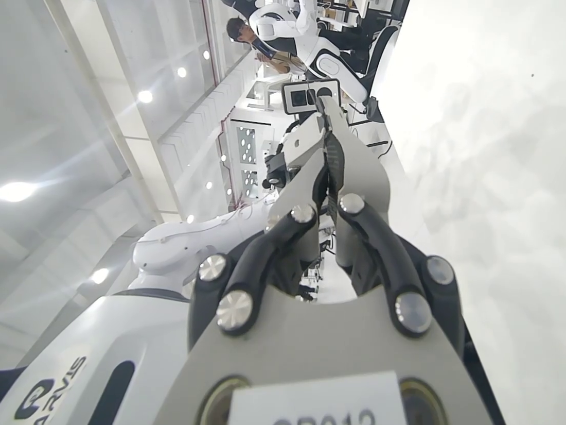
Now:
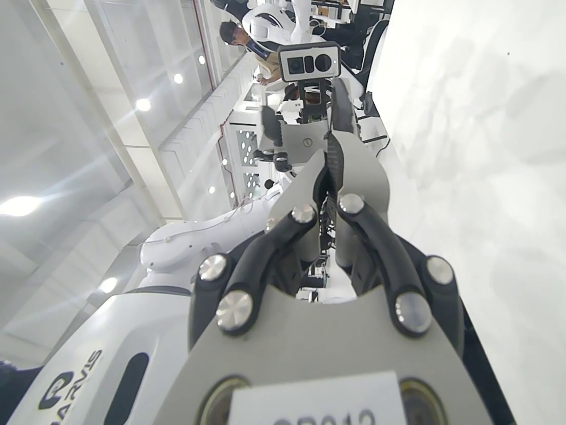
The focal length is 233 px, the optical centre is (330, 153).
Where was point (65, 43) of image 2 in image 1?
[70, 30]
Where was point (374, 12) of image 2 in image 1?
[381, 17]
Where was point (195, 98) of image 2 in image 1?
[198, 93]
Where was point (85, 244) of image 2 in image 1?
[78, 234]
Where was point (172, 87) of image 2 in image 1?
[175, 80]
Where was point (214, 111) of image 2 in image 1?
[215, 106]
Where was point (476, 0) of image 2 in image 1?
[494, 18]
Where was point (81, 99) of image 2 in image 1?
[83, 88]
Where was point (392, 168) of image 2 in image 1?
[393, 174]
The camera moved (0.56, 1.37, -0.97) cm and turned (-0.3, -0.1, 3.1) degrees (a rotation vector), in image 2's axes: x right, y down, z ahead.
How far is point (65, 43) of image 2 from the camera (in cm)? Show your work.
Match in image 1: (70, 30)
Lens distortion: too large to triangulate
Depth by eye ≈ 288.8 cm
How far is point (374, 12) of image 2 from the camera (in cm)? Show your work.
Match in image 1: (381, 17)
Lens distortion: small
Without the rotation = (381, 17) rotated by (0.3, 0.1, -3.1) degrees = (374, 13)
Disparity in y = 13 − 12 = 1 px, too small to triangulate
Depth by eye ≈ 220.9 cm
